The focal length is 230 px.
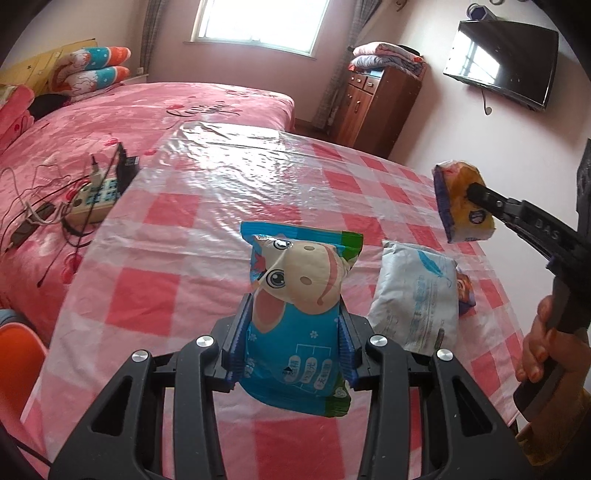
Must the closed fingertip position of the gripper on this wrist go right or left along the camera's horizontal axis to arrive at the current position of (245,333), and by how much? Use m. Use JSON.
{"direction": "left", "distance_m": 0.020}

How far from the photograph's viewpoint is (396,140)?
1.470 meters

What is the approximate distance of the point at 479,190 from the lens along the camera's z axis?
14.7 cm

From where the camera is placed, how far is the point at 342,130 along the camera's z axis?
6.038ft

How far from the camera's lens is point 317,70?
1.963 meters

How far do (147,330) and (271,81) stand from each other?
2.667m

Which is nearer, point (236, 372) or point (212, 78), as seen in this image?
point (236, 372)

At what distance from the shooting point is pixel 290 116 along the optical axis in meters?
1.125

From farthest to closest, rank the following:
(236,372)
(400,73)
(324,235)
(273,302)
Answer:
(400,73), (324,235), (273,302), (236,372)

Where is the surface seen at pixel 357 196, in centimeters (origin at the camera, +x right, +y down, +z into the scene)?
(9.8, -6.6, 32.7)

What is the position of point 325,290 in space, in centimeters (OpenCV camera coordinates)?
(1.5, 2.2, 10.1)

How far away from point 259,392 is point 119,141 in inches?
29.51

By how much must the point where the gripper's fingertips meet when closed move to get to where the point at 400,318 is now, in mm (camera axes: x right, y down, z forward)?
(88, 27, 30)

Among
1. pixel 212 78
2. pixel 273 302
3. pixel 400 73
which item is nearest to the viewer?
pixel 273 302

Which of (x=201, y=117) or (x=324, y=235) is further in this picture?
(x=201, y=117)

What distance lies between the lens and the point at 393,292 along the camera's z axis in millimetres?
178

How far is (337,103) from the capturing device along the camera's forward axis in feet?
6.839

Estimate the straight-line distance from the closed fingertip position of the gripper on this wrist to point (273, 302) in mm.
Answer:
33

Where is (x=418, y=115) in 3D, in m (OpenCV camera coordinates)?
(0.859, -0.858, 1.191)

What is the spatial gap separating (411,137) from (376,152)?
332mm

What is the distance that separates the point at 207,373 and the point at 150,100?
125.4cm

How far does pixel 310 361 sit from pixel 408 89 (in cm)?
175.1

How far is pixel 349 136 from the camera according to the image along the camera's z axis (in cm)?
162.6

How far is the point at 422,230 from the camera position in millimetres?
313

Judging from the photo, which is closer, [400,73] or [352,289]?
[352,289]

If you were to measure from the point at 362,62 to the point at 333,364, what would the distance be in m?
2.001

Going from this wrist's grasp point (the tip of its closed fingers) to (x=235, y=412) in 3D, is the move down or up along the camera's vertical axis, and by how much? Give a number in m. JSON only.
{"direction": "down", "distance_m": 0.072}
